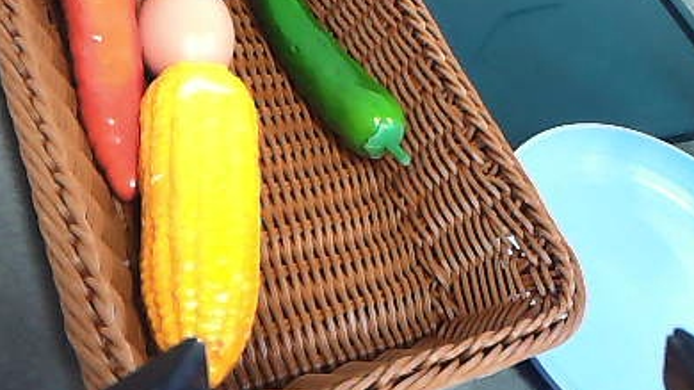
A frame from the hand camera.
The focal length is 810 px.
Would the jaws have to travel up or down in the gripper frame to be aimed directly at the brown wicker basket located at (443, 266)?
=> Down.
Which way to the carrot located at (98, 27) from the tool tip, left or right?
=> Left.
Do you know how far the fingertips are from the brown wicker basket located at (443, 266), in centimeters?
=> About 25 cm.
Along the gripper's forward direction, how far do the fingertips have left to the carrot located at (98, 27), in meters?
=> About 0.24 m.
